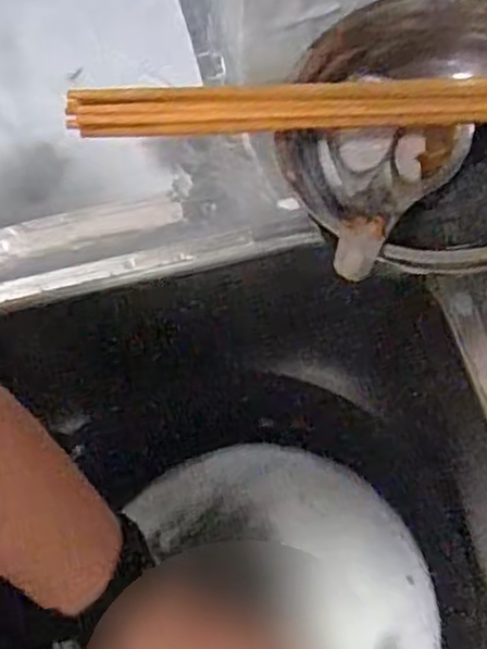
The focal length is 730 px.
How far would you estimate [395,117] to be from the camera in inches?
16.96

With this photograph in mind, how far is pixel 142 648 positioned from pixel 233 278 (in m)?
0.24

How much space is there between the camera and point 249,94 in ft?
1.35

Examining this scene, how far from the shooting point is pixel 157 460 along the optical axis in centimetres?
56.3

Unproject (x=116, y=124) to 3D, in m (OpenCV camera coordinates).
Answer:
(-0.069, -0.109, 0.406)

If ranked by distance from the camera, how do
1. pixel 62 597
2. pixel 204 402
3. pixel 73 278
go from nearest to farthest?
pixel 62 597 → pixel 73 278 → pixel 204 402

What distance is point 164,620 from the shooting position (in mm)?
413

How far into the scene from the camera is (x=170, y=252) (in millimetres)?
476

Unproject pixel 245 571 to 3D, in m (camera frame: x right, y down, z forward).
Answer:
(0.001, 0.154, 0.447)

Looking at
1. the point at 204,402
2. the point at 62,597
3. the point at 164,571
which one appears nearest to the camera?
the point at 62,597

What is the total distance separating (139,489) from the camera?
0.57 m

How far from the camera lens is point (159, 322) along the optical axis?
20.20 inches

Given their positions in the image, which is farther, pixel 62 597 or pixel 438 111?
pixel 438 111

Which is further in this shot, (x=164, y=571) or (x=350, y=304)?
(x=350, y=304)

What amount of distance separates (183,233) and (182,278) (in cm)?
3.0

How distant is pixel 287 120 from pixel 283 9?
0.237 ft

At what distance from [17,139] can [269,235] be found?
0.623ft

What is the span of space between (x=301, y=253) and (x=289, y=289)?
26 millimetres

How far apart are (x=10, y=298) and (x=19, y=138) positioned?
0.12 meters

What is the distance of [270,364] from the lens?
532mm

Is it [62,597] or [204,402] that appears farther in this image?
[204,402]

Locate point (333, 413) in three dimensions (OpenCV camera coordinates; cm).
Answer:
(6.7, 6.7, 53.9)

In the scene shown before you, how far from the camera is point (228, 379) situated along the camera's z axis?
21.25 inches
